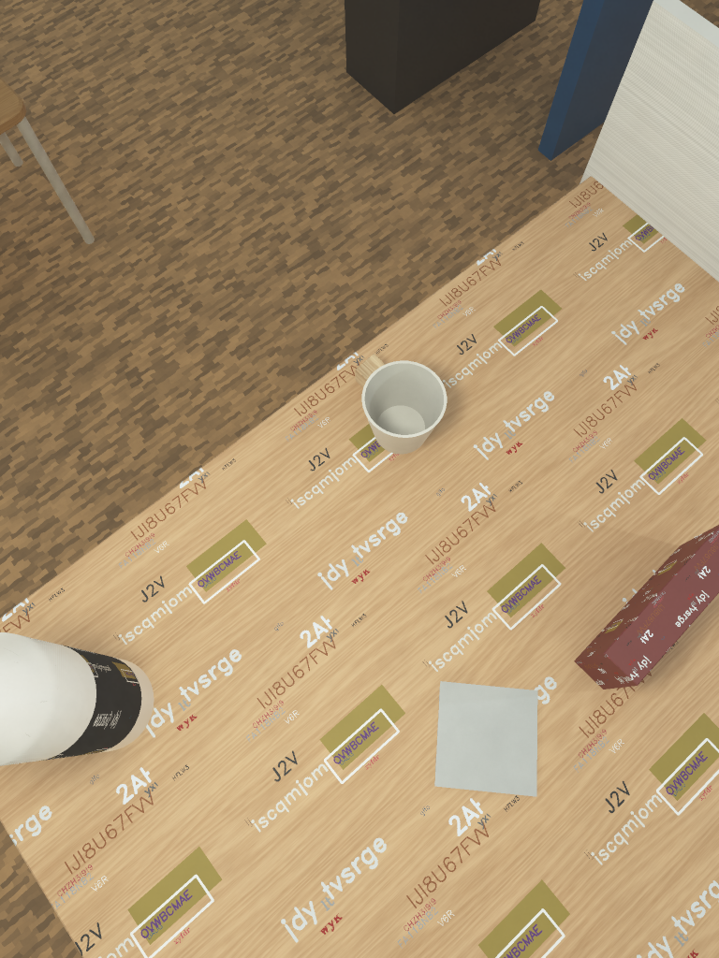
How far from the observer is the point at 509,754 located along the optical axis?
663mm

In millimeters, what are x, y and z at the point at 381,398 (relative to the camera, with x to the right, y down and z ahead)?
(24, -89, 757)

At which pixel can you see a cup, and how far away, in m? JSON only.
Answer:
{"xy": [403, 404], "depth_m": 0.782}

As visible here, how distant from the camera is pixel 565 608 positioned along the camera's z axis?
0.712 meters

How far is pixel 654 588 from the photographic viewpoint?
652mm

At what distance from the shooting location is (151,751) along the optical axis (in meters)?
0.669

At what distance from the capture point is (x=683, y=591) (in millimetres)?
624

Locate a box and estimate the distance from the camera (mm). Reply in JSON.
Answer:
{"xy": [655, 616], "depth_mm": 617}

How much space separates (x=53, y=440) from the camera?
5.861 feet

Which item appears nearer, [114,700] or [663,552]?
[114,700]

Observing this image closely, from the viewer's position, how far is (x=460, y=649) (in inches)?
27.51

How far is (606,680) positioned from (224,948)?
0.425m

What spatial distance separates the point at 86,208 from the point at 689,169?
1.780 metres

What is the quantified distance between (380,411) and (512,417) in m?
0.151

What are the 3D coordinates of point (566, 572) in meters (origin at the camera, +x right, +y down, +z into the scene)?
(0.219, 0.098, 0.724)

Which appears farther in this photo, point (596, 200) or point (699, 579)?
point (596, 200)

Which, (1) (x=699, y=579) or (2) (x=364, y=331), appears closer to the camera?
(1) (x=699, y=579)

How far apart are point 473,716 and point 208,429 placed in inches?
50.35

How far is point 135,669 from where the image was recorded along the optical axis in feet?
2.199
